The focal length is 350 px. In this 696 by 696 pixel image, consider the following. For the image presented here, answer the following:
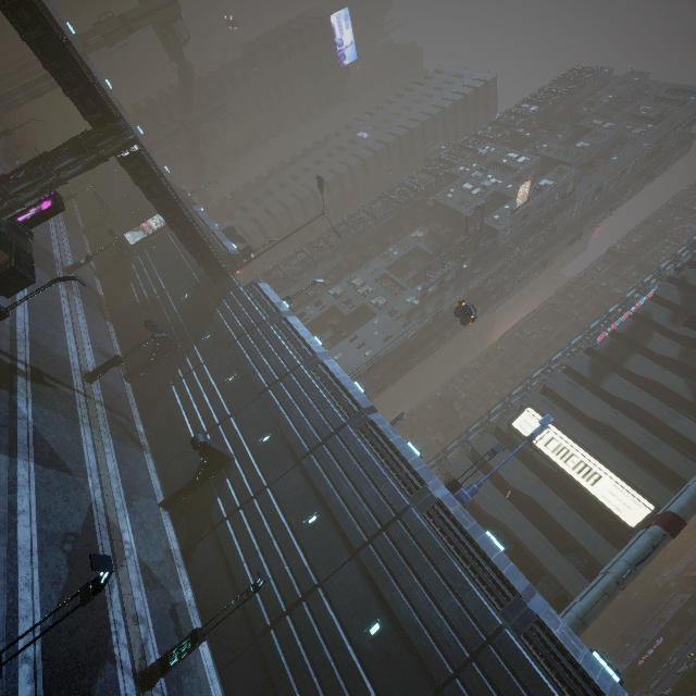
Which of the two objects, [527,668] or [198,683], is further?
[198,683]

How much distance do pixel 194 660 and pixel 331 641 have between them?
6.20 meters

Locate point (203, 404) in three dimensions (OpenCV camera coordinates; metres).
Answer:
(-10.51, 4.08, 25.38)

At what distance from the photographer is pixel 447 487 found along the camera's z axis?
2080 cm

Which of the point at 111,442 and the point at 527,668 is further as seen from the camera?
the point at 111,442

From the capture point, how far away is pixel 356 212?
177 ft

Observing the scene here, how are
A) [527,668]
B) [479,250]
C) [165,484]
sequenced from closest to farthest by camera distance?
[527,668] → [165,484] → [479,250]

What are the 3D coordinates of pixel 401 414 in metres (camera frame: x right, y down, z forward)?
(5.38, 6.68, 34.78)

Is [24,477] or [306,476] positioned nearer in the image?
[24,477]

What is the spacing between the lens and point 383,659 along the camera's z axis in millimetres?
15234

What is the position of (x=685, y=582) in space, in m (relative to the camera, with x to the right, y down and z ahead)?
(43.57, 30.24, 44.91)

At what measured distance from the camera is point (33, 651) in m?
10.5

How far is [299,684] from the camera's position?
50.2 ft

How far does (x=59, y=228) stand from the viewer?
3834 cm

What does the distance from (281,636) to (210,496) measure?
8.45 m

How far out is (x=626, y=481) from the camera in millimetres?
25734

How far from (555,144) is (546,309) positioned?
93.0 ft

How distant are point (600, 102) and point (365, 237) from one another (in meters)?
44.8

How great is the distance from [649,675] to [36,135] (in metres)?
113

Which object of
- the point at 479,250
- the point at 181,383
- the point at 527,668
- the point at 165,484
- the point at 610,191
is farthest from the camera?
the point at 610,191

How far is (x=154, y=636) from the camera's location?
14.7 m

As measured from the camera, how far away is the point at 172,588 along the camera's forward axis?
17.4 m

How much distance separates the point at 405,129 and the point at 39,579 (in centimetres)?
8086
